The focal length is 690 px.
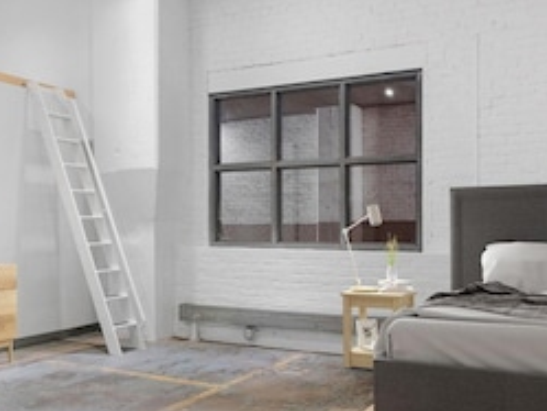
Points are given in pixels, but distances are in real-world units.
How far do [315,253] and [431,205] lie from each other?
3.58 feet

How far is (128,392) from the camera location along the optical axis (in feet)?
14.5

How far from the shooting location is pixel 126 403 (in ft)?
13.6

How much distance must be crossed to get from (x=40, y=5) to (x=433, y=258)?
4800 millimetres

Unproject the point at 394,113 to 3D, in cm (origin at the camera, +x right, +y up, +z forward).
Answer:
(102, 76, 602)

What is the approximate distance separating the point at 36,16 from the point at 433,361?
581cm

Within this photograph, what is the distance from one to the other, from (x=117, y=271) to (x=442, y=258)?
2.84 meters

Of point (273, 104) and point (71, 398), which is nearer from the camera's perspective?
point (71, 398)

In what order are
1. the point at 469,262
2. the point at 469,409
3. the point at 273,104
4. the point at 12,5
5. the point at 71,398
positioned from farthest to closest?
the point at 12,5 → the point at 273,104 → the point at 469,262 → the point at 71,398 → the point at 469,409

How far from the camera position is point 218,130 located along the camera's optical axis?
22.1ft

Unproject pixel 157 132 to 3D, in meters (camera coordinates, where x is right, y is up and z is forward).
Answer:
(-1.06, 0.63, 6.32)

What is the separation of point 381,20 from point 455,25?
63cm

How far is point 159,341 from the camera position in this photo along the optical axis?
6377mm

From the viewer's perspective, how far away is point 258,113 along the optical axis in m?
6.65

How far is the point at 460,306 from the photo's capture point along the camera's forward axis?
3.87 metres

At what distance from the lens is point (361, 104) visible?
619cm

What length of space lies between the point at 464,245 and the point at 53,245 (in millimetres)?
3686

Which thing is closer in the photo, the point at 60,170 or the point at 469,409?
the point at 469,409

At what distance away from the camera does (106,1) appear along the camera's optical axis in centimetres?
666

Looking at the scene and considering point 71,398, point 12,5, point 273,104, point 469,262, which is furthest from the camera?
point 12,5

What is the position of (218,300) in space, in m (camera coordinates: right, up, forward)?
(-0.52, -0.91, 6.48)

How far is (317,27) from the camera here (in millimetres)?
6194

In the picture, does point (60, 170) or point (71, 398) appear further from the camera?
point (60, 170)
